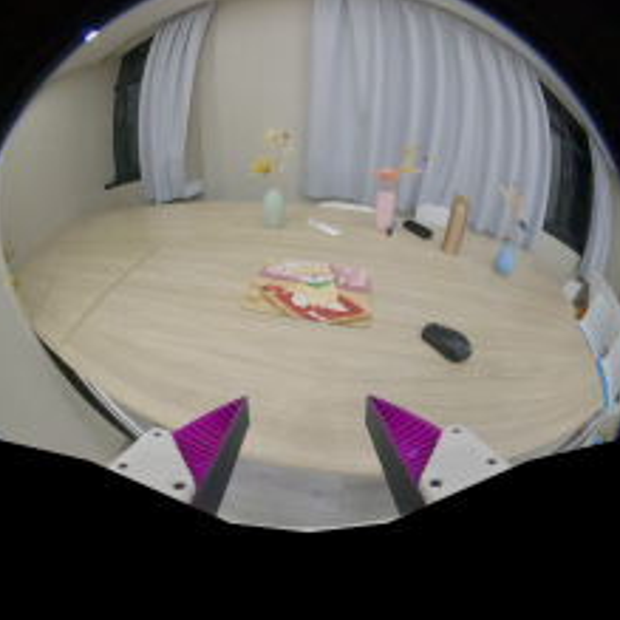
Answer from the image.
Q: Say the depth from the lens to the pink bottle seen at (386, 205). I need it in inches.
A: 30 inches
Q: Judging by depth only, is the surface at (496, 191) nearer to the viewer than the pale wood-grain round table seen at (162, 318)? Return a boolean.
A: false
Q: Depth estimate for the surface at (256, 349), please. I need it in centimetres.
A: 40 centimetres
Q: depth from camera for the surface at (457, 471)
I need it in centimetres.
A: 6 centimetres
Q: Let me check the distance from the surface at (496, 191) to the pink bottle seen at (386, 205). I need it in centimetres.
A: 102 centimetres
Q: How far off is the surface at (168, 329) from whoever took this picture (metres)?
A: 0.42 metres
